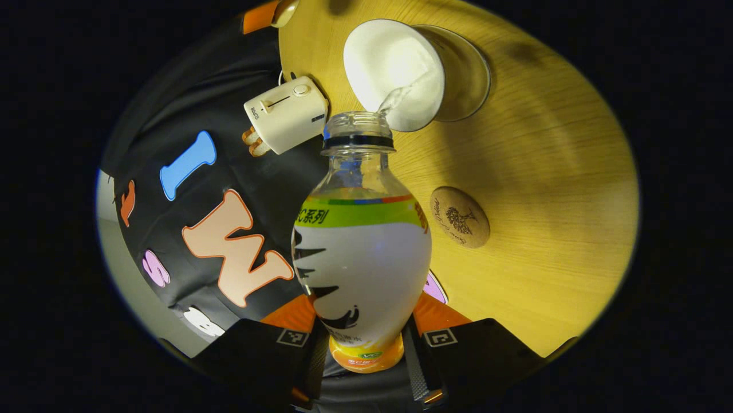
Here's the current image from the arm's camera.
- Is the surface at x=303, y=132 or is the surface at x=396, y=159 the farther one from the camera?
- The surface at x=303, y=132
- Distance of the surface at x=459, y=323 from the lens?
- About 78 mm
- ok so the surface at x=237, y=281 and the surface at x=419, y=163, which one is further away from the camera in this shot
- The surface at x=237, y=281
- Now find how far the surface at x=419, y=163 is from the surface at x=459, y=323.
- About 194 mm
